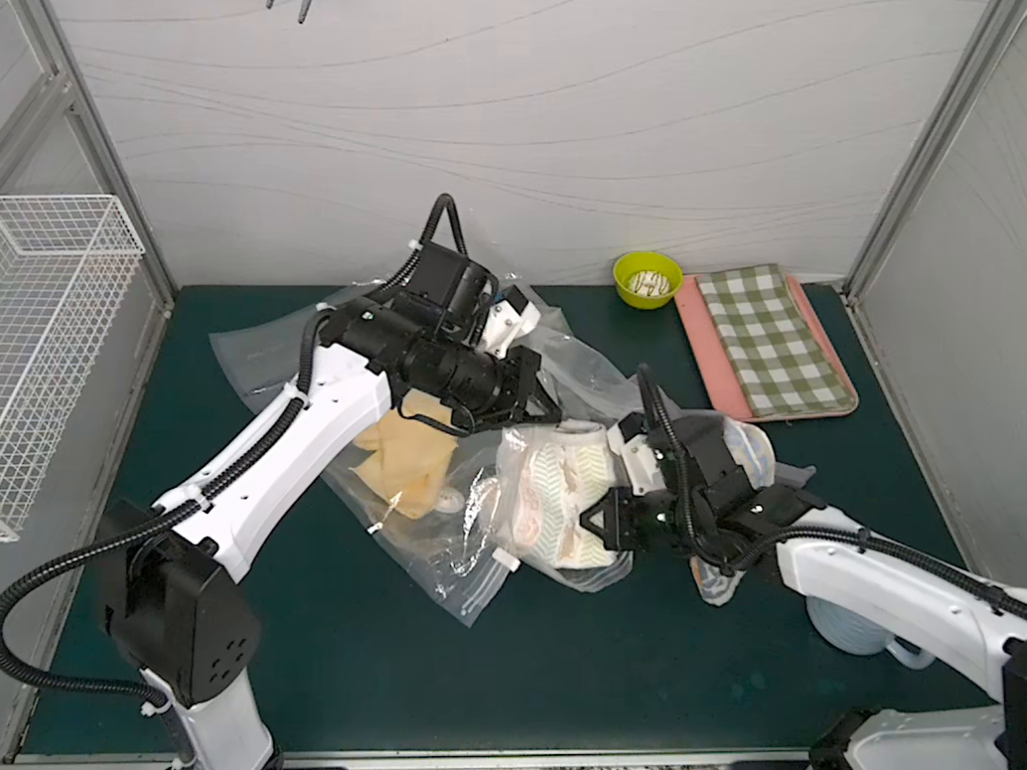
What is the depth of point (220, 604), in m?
0.442
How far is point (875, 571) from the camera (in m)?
0.538
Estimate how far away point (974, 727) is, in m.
0.534
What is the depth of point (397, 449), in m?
0.988
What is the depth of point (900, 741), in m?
0.599
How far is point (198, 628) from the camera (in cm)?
44.4
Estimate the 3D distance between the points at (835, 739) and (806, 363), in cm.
60.7
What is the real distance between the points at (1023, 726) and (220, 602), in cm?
49.4
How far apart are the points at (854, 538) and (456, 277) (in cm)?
37.7
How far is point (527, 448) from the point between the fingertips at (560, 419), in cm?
6.0
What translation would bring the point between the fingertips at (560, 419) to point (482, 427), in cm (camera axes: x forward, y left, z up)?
-4.2, 8.2, -0.4
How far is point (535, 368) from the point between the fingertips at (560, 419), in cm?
9.6
